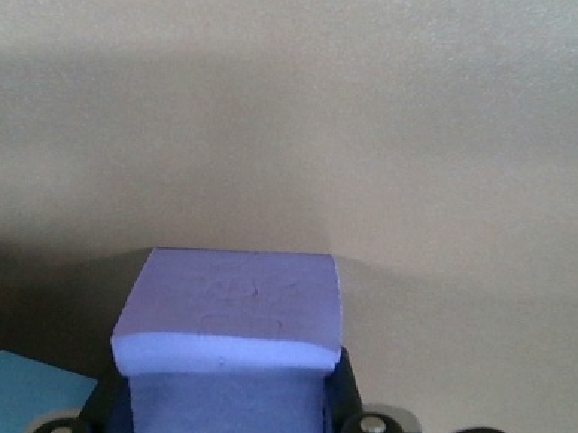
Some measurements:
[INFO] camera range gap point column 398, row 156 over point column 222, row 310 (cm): 3.3
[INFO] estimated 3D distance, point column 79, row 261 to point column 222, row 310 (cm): 6.9
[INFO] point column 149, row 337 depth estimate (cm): 13.7
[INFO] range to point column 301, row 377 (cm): 14.1
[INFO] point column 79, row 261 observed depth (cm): 19.3
